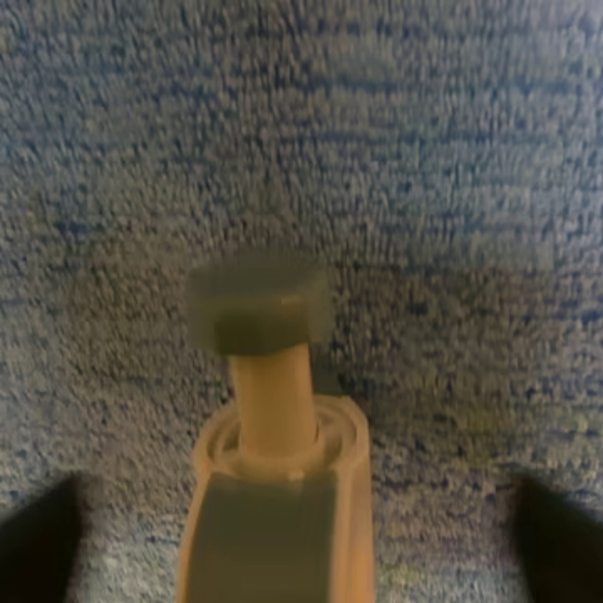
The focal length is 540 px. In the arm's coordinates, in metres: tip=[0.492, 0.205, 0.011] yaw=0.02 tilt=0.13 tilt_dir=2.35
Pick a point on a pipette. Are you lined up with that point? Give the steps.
Pipette: pixel (268, 386)
Spot straight below the gripper: (297, 449)
Error right in the picture ≈ -0.002 m
Error up in the picture ≈ 0.025 m
Picture right, in the arm's axes = (cos(yaw), sin(yaw)) = (cos(0.02), sin(0.02)) = (1.000, 0.020)
Picture up, in the arm's axes = (-sin(yaw), cos(yaw)) = (-0.020, 1.000)
Move = error right * picture right + error up * picture up = -0.002 * (1.000, 0.020) + 0.025 * (-0.020, 1.000) = (-0.003, 0.025) m
New position = tip + move = (0.492, 0.205) + (-0.003, 0.025) = (0.489, 0.230) m
Length of the move = sqrt((-0.003)^2 + 0.025^2) = 0.025 m
Lined up (within 0.02 m)? 0.025 >= 0.02, so no
